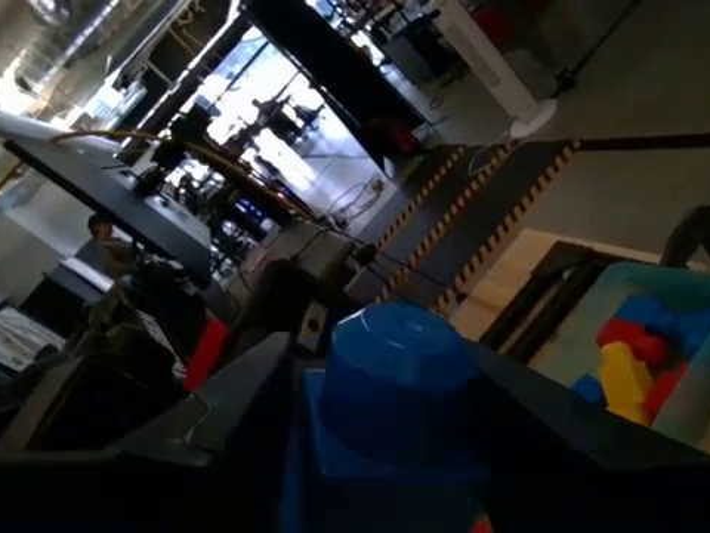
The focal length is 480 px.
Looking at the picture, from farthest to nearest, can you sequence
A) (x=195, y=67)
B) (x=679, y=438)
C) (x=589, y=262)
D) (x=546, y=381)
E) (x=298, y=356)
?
(x=195, y=67), (x=589, y=262), (x=679, y=438), (x=298, y=356), (x=546, y=381)

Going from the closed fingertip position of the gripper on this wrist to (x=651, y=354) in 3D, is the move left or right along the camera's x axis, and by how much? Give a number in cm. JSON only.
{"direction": "right", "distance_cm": 26.7}

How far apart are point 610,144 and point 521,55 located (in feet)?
3.555

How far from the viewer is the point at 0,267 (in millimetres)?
4501

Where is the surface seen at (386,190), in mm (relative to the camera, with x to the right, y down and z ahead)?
(246, -601, 3840)

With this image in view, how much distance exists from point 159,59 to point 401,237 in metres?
3.103

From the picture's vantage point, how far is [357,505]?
0.276 feet

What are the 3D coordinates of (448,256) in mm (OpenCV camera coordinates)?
(480, -49, 2513)

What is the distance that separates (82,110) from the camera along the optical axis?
4392mm

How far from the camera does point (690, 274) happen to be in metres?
0.444

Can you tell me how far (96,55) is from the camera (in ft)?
13.978

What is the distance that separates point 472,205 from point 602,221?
2.913 ft

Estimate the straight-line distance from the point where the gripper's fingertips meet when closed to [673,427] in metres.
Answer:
0.390

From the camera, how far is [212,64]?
445.3 centimetres

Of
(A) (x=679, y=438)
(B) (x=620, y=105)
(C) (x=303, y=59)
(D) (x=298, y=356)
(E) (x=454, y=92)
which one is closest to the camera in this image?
(D) (x=298, y=356)

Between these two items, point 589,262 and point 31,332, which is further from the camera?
point 31,332

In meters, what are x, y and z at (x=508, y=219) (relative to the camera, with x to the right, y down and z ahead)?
(0.727, -0.222, 2.341)

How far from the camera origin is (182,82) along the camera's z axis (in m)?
4.448

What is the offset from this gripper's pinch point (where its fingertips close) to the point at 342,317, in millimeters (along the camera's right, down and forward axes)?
(-11, 4, 115)

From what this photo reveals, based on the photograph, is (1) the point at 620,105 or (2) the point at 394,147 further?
(2) the point at 394,147

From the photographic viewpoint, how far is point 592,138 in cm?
228.0

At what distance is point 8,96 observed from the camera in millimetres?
3825

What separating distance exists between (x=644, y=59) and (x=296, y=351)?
281.7 cm

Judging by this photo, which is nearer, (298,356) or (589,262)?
(298,356)

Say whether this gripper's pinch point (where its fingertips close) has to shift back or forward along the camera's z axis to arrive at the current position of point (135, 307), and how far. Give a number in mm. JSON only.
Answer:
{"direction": "forward", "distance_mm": 291}

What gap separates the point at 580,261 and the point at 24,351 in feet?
15.735

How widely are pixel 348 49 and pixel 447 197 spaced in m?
1.385
